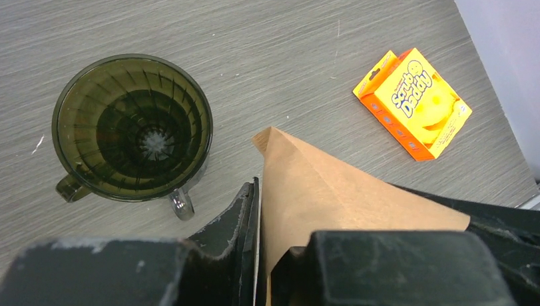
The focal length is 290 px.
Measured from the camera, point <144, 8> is 38.3 cm away.
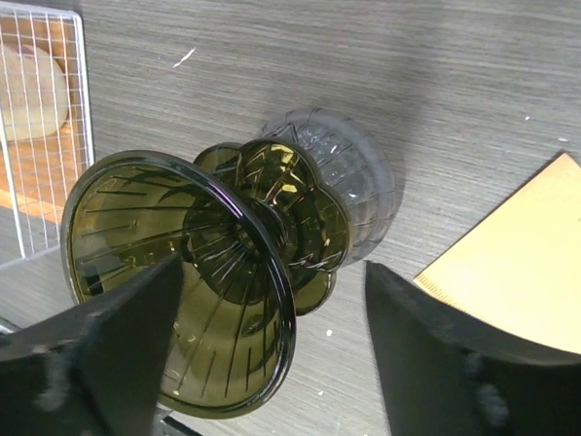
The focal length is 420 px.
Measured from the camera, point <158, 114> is 34.4 cm away.
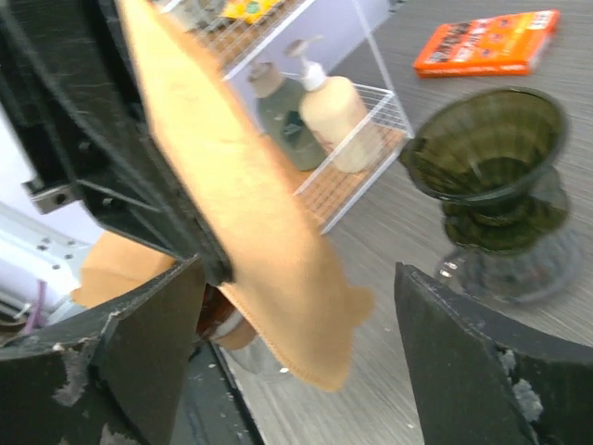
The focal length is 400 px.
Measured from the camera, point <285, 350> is 16.7 cm away.
